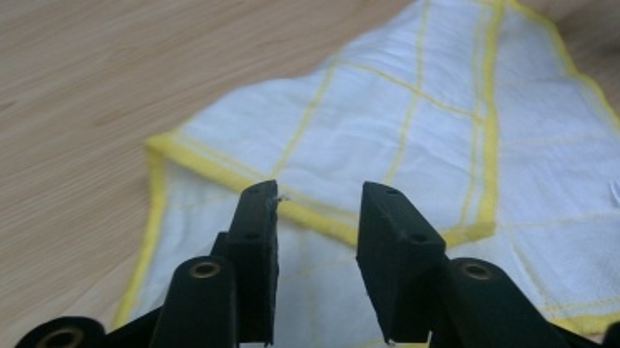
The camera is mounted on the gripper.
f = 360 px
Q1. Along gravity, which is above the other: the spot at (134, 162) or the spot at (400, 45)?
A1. The spot at (400, 45)

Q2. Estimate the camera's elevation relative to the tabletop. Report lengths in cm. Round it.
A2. Approx. 15 cm

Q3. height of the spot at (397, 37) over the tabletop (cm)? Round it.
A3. Approx. 2 cm

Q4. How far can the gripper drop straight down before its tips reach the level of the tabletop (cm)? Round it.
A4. Approx. 5 cm

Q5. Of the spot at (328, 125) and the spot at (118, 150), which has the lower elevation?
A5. The spot at (118, 150)

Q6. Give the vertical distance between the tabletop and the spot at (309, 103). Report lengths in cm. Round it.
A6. Approx. 3 cm

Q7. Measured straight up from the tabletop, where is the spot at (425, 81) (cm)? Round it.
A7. Approx. 2 cm

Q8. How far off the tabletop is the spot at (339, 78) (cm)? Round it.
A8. Approx. 3 cm

